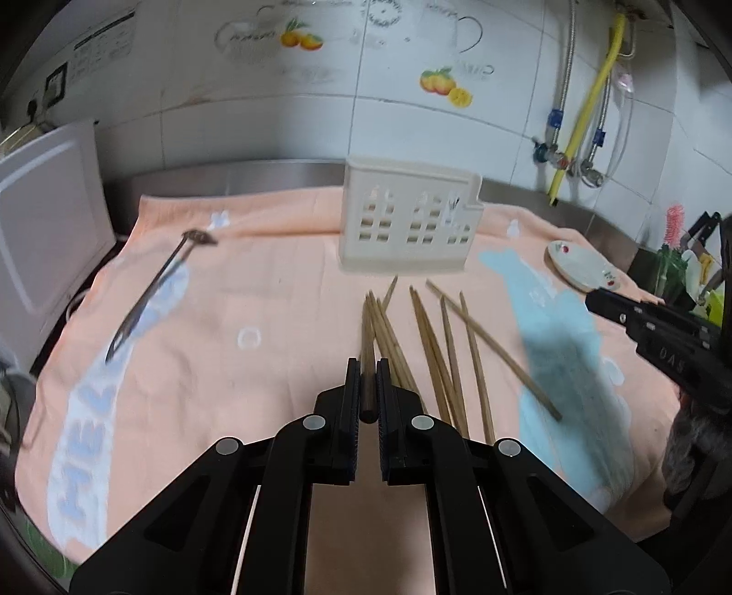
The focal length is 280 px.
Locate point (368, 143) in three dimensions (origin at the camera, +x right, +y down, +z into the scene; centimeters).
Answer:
(0.0, -25.1, 41.8)

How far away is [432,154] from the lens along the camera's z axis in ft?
1.459

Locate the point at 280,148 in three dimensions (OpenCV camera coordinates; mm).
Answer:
(-144, -238, 398)

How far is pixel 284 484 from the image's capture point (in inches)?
1.90

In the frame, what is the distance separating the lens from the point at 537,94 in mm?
370

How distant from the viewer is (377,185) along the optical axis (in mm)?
303

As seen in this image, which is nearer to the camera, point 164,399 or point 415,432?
point 415,432

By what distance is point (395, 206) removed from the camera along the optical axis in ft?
1.058

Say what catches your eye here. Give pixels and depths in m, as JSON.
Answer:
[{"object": "cream perforated plastic utensil holder", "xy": [406, 220], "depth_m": 0.338}, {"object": "long metal ladle", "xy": [137, 310], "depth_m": 0.253}, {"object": "scattered wooden chopsticks", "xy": [438, 348], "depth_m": 0.282}]

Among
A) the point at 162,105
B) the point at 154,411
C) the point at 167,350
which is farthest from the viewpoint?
the point at 162,105

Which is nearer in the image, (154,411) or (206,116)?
(154,411)

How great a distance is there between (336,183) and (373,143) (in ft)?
0.307

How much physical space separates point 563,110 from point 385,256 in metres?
0.469

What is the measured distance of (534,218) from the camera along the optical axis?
0.510 m

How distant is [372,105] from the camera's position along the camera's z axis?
37.6cm

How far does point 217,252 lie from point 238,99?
24.7cm

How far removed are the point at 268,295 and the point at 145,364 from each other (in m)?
0.163

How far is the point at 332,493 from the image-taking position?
6.48 inches
